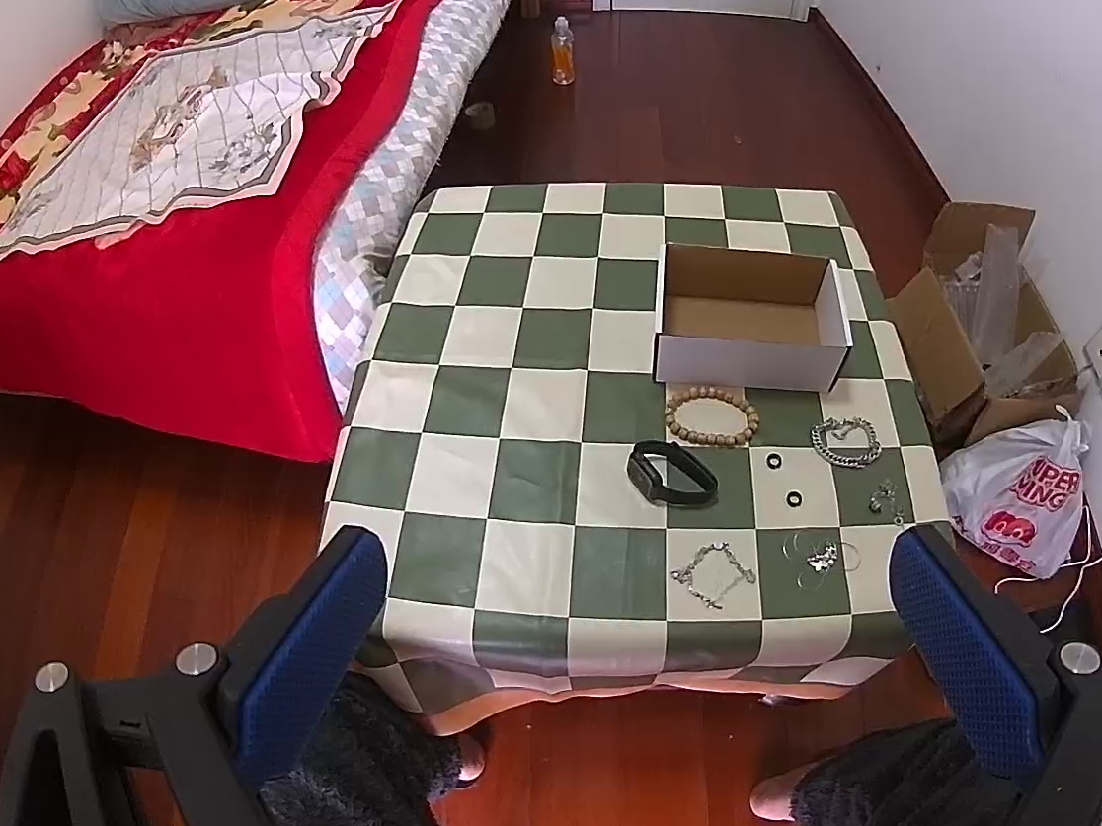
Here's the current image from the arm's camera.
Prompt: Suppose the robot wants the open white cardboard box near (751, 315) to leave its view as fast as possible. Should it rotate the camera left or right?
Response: Left.

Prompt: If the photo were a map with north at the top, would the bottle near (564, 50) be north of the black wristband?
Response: Yes.

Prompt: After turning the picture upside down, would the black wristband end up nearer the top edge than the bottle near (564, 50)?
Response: Yes.

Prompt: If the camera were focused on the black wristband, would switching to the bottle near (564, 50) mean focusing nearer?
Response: No.

